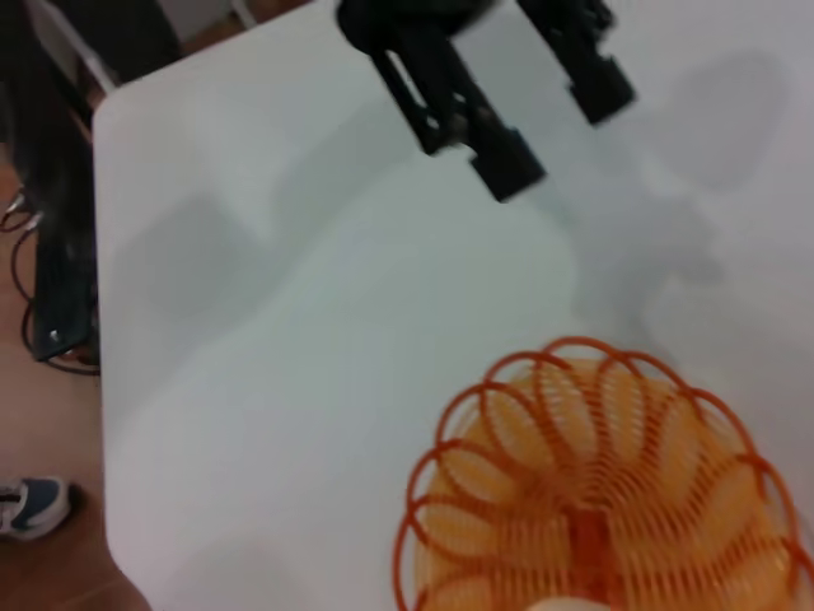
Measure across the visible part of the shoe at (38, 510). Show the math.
Physical span ≈ 9.4 cm
Edges: (38, 477), (38, 537)
Apparent span = 537 − 477 = 60 px
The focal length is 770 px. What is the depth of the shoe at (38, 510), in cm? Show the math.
Depth = focal length × physical span ÷ apparent span = 770 × 9.4 ÷ 60 = 120.6 cm
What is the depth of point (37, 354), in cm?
142.5
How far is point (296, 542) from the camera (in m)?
0.357
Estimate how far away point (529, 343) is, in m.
0.389
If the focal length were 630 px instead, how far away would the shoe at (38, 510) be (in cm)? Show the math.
Depth = focal length × physical span ÷ apparent span = 630 × 9.4 ÷ 60 = 98.7 cm
